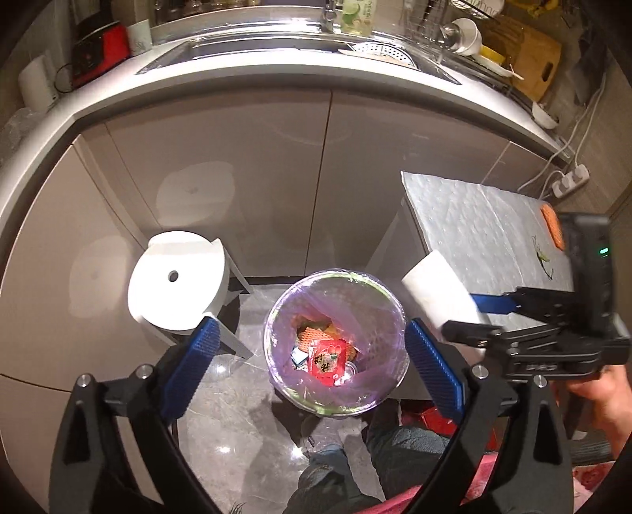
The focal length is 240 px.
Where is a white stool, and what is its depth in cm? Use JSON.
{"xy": [178, 282], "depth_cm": 54.6}
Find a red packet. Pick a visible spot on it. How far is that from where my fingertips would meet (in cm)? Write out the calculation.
Where the fingertips would meet: at (311, 320), depth ≈ 13.1 cm
Red packet: at (328, 354), depth ≈ 53.3 cm
Forward = object depth - fingertip depth = 53.3 - 13.1 = 40.2 cm
Right of the fingertips ≈ 3.7 cm
Down from the fingertips ≈ 19.2 cm
Straight-line distance = sqrt(forward^2 + right^2 + down^2) = sqrt(40.2^2 + 3.7^2 + 19.2^2) = 44.7 cm
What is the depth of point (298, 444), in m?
0.715
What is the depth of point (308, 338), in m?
0.543
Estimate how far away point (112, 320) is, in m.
0.444
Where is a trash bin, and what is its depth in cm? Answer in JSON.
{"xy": [363, 309], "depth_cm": 48.9}
